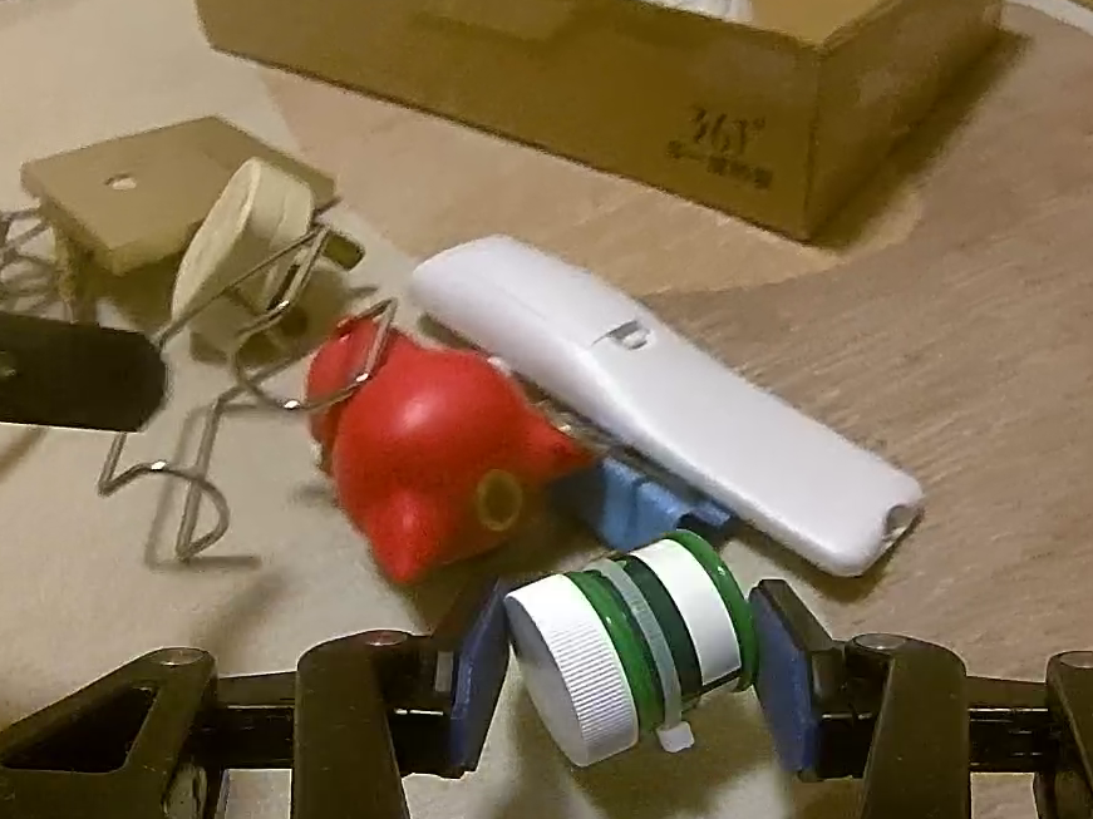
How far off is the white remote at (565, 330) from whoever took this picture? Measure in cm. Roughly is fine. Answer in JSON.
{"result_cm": 23}

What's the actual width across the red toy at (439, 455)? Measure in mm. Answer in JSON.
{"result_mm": 43}

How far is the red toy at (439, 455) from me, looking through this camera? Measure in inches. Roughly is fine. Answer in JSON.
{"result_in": 7}

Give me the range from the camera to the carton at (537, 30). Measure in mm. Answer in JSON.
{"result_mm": 288}

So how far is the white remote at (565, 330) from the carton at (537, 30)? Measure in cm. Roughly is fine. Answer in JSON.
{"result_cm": 12}

